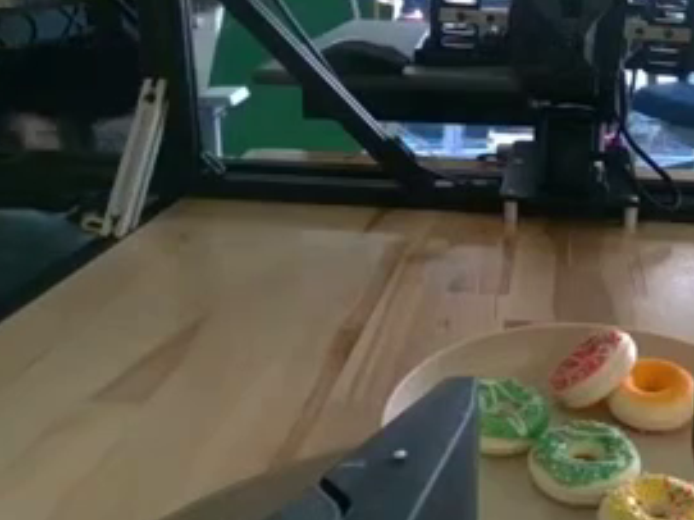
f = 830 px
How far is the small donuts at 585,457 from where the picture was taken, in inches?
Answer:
14.1 inches
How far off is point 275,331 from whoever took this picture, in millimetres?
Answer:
544 millimetres
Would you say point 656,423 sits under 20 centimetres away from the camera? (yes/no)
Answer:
No
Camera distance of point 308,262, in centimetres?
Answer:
65.3 centimetres
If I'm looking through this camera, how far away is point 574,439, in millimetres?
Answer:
366 millimetres
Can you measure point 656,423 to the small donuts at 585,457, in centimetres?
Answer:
5.5 centimetres
